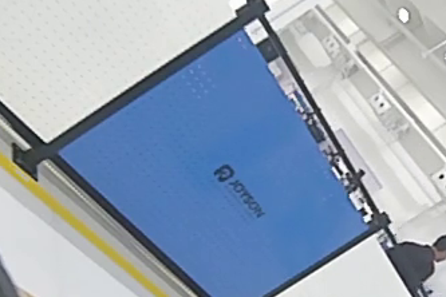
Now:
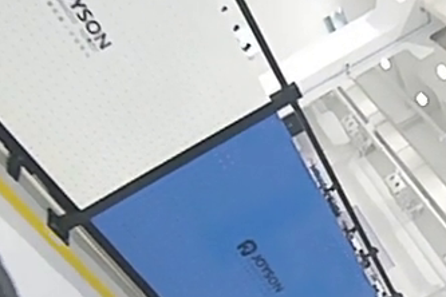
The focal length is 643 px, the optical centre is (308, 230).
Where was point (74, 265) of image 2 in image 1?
[46, 202]
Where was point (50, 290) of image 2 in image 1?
[21, 229]
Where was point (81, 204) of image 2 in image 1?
[46, 137]
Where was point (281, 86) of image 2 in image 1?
[248, 1]
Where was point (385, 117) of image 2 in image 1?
[366, 36]
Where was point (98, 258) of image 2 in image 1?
[70, 193]
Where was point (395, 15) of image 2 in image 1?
out of view
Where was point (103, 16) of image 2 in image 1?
out of view
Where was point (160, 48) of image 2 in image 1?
out of view
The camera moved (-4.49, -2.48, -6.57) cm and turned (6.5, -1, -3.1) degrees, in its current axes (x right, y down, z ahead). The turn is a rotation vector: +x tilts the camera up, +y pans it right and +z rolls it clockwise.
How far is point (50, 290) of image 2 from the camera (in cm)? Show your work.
Match in image 1: (21, 229)
Lens distortion: too large to triangulate
Depth by eye ≈ 239.2 cm
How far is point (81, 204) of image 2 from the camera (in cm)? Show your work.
Match in image 1: (46, 137)
Lens distortion: too large to triangulate
Depth by eye ≈ 275.6 cm
